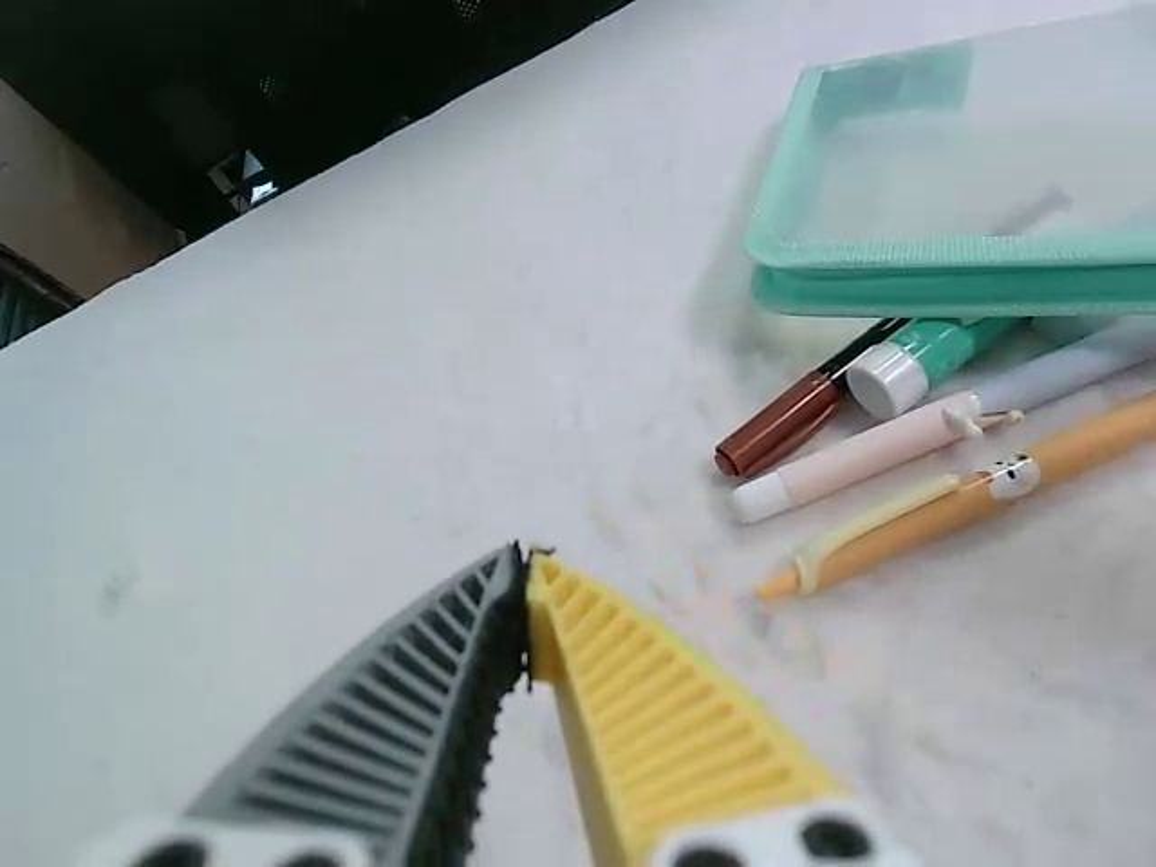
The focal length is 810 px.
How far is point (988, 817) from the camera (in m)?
0.170
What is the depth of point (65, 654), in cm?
29.7
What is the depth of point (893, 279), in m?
0.227
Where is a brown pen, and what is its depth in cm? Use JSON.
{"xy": [808, 405], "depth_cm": 23.6}
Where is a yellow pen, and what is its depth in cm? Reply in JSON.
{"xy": [945, 504], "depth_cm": 20.5}
